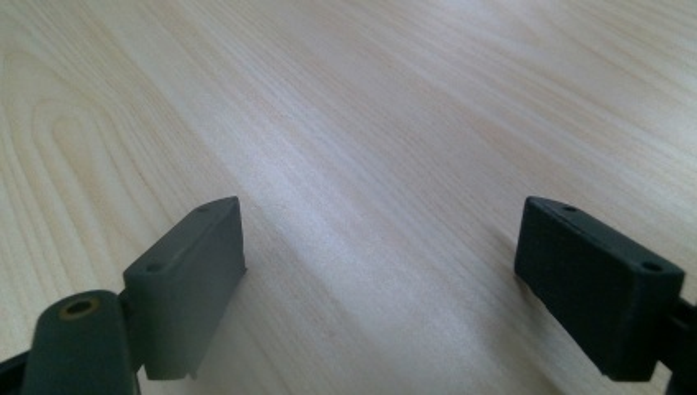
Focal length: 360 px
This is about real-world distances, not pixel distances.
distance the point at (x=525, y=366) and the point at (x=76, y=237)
The point at (x=525, y=366) and the point at (x=76, y=237) are 5 in apart.

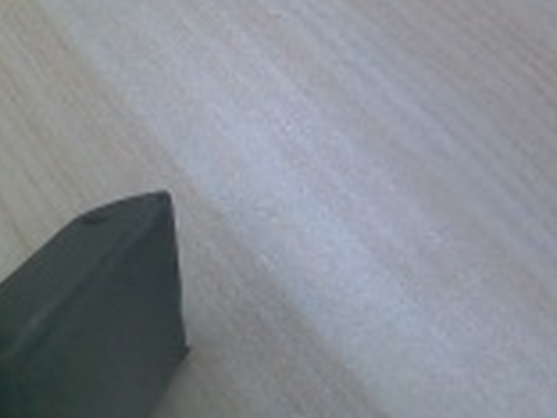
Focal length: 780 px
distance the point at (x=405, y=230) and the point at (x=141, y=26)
The point at (x=405, y=230) and the point at (x=141, y=26) are 2 in apart.

